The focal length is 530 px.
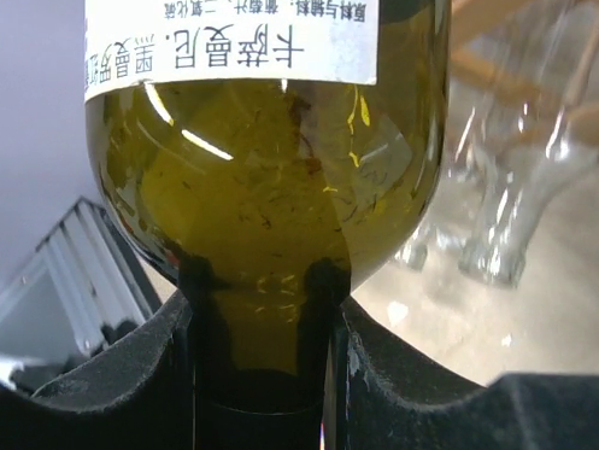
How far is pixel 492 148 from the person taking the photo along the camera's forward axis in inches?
10.93

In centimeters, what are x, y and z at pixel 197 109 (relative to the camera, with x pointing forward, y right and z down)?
(7.9, -1.6, -1.8)

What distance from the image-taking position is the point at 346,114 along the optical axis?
8.3 centimetres

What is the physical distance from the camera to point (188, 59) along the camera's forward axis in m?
0.078

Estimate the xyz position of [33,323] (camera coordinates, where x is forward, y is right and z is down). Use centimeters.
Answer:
(63.3, -33.4, 12.4)

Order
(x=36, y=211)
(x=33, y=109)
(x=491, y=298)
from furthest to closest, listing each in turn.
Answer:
(x=36, y=211) → (x=33, y=109) → (x=491, y=298)

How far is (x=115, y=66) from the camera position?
83mm

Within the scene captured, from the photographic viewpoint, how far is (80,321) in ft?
1.942

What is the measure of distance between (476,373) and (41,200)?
529mm

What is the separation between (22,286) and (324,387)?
2.194 feet

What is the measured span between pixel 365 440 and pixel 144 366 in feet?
0.119

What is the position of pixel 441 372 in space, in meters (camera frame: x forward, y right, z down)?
(0.083, 0.022, 0.023)

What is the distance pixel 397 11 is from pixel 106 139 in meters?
0.053

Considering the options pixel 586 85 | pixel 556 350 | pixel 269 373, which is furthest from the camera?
pixel 556 350

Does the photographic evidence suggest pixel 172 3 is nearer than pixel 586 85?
Yes

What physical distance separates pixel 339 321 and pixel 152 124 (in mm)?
54

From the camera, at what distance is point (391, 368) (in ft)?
0.276

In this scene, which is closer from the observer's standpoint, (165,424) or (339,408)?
(165,424)

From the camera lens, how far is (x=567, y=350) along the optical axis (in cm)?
36.4

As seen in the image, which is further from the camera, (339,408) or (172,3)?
(339,408)

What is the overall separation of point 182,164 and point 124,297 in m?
0.530

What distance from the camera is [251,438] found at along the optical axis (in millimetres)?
101

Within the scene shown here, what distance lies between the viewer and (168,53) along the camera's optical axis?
78mm
